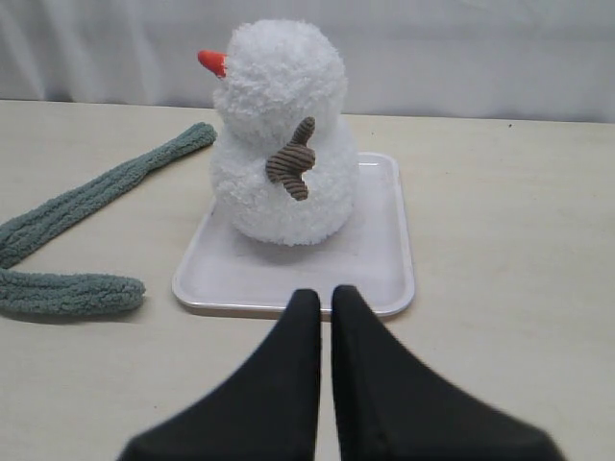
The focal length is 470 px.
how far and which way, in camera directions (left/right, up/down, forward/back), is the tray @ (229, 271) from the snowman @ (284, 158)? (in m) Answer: left: 0.052 metres, down: 0.090 metres, forward: 0.075 metres
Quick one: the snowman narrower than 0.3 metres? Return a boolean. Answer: true
